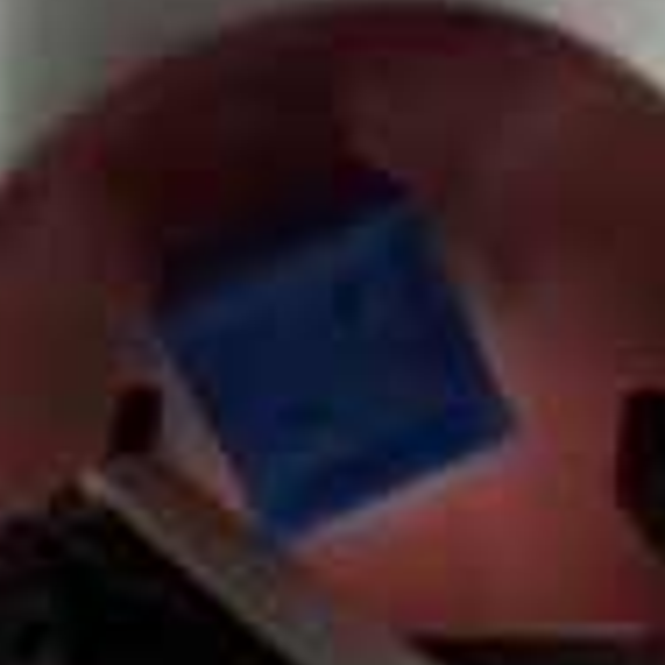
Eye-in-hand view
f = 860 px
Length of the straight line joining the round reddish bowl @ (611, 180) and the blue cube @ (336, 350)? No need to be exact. ~7 centimetres
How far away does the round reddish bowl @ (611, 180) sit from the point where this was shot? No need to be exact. ~18 centimetres
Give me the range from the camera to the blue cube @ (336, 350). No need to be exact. ~17 centimetres
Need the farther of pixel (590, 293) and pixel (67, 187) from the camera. pixel (590, 293)
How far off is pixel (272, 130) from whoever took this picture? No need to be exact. ~19 centimetres
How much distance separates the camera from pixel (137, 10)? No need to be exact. ~19 centimetres
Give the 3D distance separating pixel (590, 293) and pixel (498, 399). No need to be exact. ~4 centimetres
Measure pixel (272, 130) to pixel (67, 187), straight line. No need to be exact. ~5 centimetres
